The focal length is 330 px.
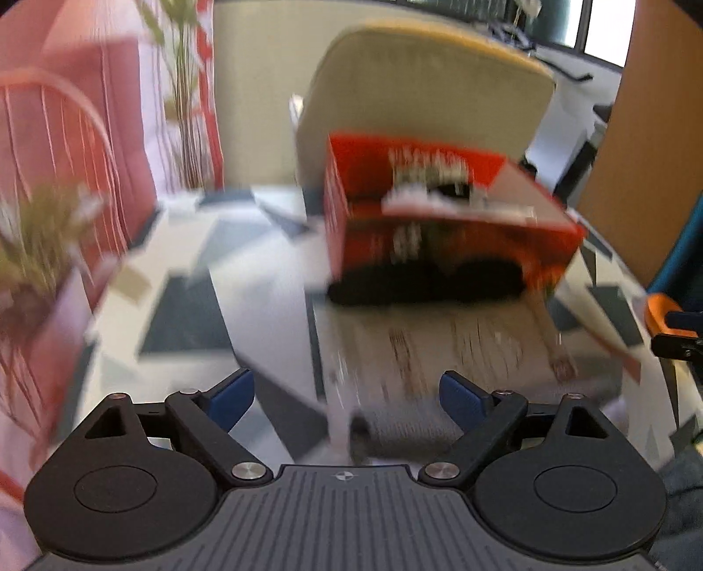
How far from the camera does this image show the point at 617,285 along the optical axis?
1.545 ft

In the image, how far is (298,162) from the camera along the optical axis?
666 mm

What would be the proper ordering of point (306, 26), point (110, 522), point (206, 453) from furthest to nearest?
point (306, 26) → point (206, 453) → point (110, 522)

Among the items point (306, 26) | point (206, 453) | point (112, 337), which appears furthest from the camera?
point (306, 26)

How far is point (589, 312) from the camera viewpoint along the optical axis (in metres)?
0.41

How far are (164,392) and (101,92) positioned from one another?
38.8 cm

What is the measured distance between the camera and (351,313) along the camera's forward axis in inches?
13.71

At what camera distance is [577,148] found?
1.04m

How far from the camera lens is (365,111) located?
45.6 centimetres

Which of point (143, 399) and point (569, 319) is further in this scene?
point (569, 319)

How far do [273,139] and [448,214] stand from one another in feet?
5.03

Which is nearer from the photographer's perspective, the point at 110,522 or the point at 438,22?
the point at 110,522

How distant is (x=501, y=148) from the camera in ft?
1.76

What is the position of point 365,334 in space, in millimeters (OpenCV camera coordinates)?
(19, 37, 329)

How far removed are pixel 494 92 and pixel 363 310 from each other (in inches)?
16.05

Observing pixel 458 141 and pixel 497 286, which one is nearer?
pixel 497 286

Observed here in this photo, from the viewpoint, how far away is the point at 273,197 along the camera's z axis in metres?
0.55

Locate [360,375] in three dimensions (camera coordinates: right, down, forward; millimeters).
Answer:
(13, 72, 298)

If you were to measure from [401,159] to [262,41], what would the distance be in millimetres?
1284

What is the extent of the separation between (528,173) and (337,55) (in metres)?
0.98

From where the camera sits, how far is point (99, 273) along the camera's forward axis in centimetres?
35.5

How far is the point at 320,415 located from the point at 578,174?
4.143ft

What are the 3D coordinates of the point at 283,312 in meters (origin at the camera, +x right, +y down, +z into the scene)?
(-0.070, 0.017, 0.361)
